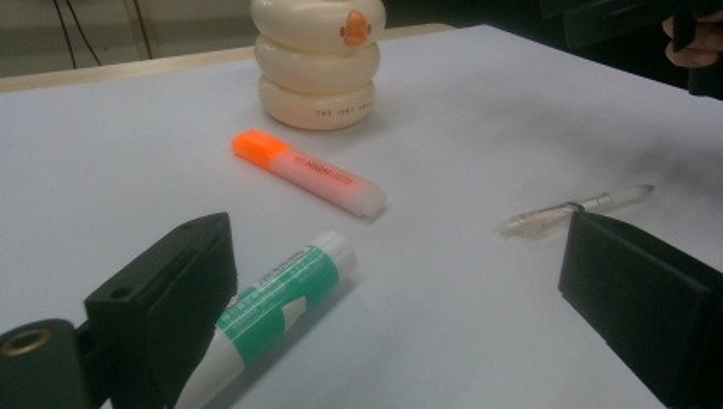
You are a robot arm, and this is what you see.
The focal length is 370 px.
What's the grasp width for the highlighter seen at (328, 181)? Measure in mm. Roughly 21 mm
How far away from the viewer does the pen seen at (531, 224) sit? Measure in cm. Roughly 23.8 cm
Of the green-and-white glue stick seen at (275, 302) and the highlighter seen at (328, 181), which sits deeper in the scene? The highlighter
